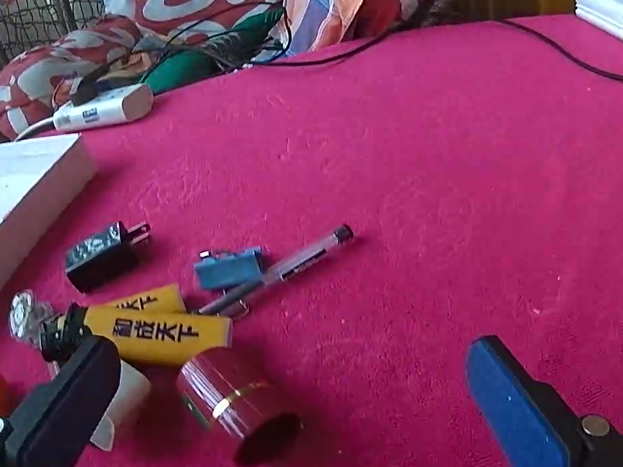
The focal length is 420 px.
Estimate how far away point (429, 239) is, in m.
0.199
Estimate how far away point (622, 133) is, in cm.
21.4
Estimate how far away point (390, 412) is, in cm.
14.0
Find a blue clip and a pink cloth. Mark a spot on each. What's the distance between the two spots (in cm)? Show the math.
Blue clip: pixel (220, 270), depth: about 20.5 cm
Pink cloth: pixel (515, 194), depth: about 20.5 cm
Gap across the image: about 16.4 cm
Depth gap = 20.5 - 20.5 = 0.0 cm
Total distance = sqrt(gap across the image^2 + depth gap^2) = sqrt(16.4^2 + 0.0^2) = 16.4 cm
